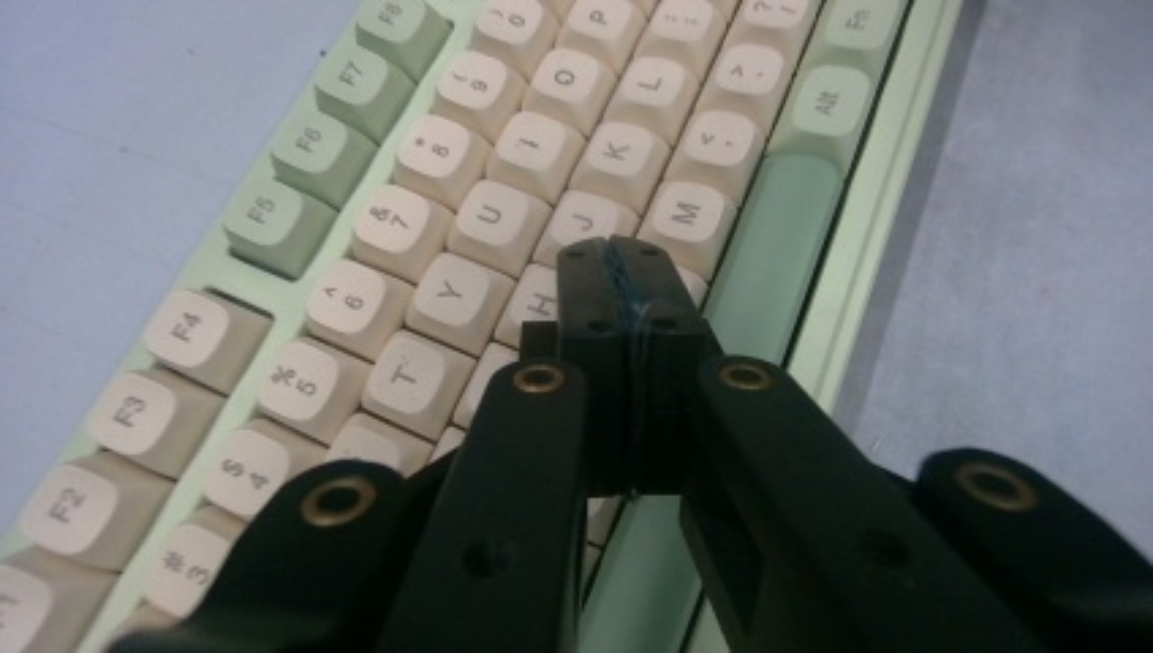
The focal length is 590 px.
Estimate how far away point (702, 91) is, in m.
0.133
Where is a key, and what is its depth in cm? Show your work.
Pixel: (439, 151)
Edges: (404, 144), (479, 176)
Apparent size = √((479 − 404)² + (176 − 144)²) = 82 px
Physical size ≈ 1.8 cm
Distance = focal length × physical size / apparent size = 590 × 1.8 / 82 = 13.0 cm
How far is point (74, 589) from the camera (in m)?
0.107
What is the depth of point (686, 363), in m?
0.084
